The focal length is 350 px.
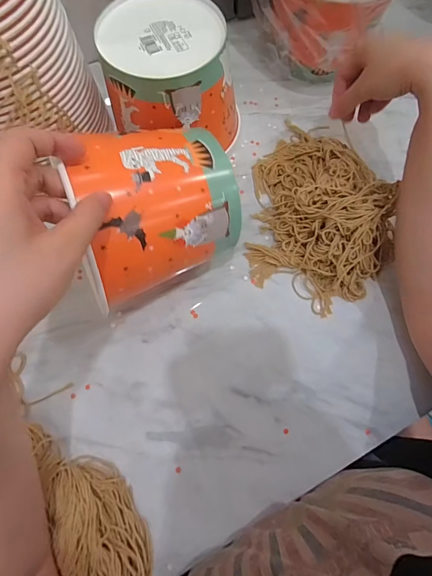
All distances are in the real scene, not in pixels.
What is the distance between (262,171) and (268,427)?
0.29 metres

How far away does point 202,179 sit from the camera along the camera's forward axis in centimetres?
29.1

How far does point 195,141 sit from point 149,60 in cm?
11.0

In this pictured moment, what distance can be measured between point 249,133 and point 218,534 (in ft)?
1.44

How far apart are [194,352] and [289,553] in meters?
0.18

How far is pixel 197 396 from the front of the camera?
378 millimetres

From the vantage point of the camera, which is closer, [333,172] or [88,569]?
[88,569]

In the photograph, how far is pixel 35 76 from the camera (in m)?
0.29

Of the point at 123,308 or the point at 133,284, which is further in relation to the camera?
the point at 123,308

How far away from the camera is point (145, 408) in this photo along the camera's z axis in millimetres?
378

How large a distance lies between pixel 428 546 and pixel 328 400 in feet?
0.47

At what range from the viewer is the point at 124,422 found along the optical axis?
37.7 centimetres

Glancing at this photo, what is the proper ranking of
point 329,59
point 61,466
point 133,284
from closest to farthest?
point 133,284 < point 61,466 < point 329,59

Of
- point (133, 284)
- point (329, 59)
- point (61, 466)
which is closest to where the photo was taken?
point (133, 284)

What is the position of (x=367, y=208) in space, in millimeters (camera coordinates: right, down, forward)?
(155, -82, 345)

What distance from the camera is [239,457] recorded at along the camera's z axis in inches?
14.42

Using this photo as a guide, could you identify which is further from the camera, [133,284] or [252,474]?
[252,474]

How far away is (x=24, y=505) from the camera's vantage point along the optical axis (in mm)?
277

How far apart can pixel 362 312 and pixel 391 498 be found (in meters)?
0.17

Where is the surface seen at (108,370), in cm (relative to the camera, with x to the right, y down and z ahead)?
(-10.9, 8.0, 38.9)

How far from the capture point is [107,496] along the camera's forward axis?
0.35 metres

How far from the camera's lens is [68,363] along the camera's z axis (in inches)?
15.51

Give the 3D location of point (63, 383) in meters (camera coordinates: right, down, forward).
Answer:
(-0.152, 0.092, 0.388)
